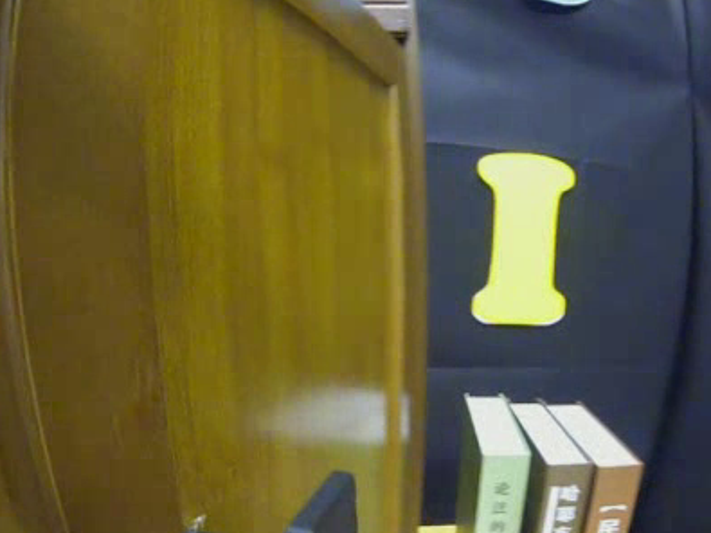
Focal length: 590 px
- What depth does the camera see point (x=566, y=94) at? I need it in centimetres.
= 98.7
- Point (x=636, y=231) from point (x=549, y=359), distance? I need it in centimetres.
= 32.7
- Could you estimate how far point (x=488, y=497) is from the camera? I need it in centimetres.
= 47.3
- More than 50 cm between the camera and point (x=537, y=137)?
= yes
